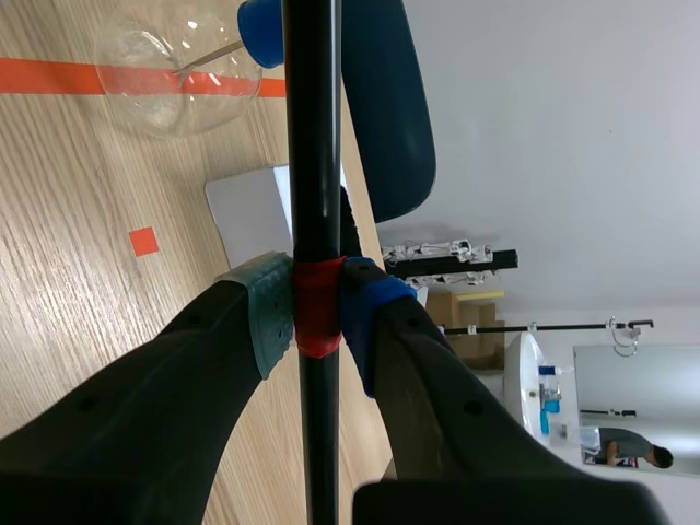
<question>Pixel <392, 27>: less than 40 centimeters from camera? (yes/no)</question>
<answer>No</answer>
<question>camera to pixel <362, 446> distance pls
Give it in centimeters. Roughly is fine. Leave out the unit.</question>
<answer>58</answer>
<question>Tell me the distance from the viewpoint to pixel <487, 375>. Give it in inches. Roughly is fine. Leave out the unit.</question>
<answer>92</answer>
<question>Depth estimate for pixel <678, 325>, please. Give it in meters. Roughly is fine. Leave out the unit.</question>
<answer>2.22</answer>
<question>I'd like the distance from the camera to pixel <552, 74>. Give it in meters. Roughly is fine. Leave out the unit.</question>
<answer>1.24</answer>
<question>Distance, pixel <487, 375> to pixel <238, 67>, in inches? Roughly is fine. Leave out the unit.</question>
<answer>92</answer>
